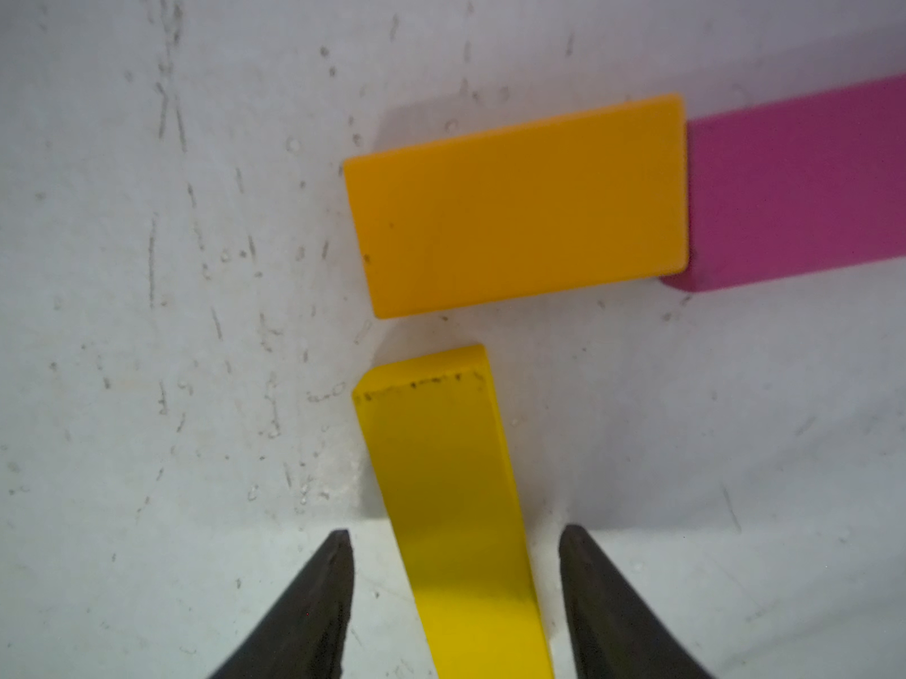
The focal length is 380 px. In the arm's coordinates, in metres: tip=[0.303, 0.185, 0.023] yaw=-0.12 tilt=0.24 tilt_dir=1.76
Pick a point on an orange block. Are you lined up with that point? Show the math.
Orange block: at (516, 205)
Spot straight below the gripper: (455, 550)
Gap right in the image ≈ 0.011 m
Gap up in the image ≈ 0.077 m
Image right, in the arm's axes = (cos(yaw), sin(yaw)) = (cos(-0.12), sin(-0.12)) = (0.993, -0.120)
Image up, in the arm's axes = (-sin(yaw), cos(yaw)) = (0.120, 0.993)
Move = gap right × image right + gap up × image up = 0.011 × (0.993, -0.120) + 0.077 × (0.120, 0.993) = (0.020, 0.075) m
Target = tip + move = (0.303, 0.185) + (0.020, 0.075) = (0.323, 0.260) m
Distance to move = √(0.020² + 0.075²) = 0.078 m
Lined up (within 0.02 m)? 0.078 ≥ 0.02, so no
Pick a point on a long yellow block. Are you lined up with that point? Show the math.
Long yellow block: at (445, 500)
Spot straight below the gripper: (455, 550)
Gap right in the image ≈ -0.002 m
Gap up in the image ≈ 0.017 m
Image right, in the arm's axes = (cos(yaw), sin(yaw)) = (cos(-0.12), sin(-0.12)) = (0.993, -0.120)
Image up, in the arm's axes = (-sin(yaw), cos(yaw)) = (0.120, 0.993)
Move = gap right × image right + gap up × image up = -0.002 × (0.993, -0.120) + 0.017 × (0.120, 0.993) = (0.000, 0.017) m
Target = tip + move = (0.303, 0.185) + (0.000, 0.017) = (0.303, 0.202) m
Distance to move = √(0.000² + 0.017²) = 0.017 m
Lined up (within 0.02 m)? 0.017 < 0.02, so yes
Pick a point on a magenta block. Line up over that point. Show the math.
Magenta block: at (846, 170)
Spot straight below the gripper: (455, 550)
Gap right in the image ≈ 0.067 m
Gap up in the image ≈ 0.082 m
Image right, in the arm's axes = (cos(yaw), sin(yaw)) = (cos(-0.12), sin(-0.12)) = (0.993, -0.120)
Image up, in the arm's axes = (-sin(yaw), cos(yaw)) = (0.120, 0.993)
Move = gap right × image right + gap up × image up = 0.067 × (0.993, -0.120) + 0.082 × (0.120, 0.993) = (0.076, 0.073) m
Target = tip + move = (0.303, 0.185) + (0.076, 0.073) = (0.379, 0.258) m
Distance to move = √(0.076² + 0.073²) = 0.105 m
Lined up before the move (within 0.02 m)? 0.105 ≥ 0.02, so no
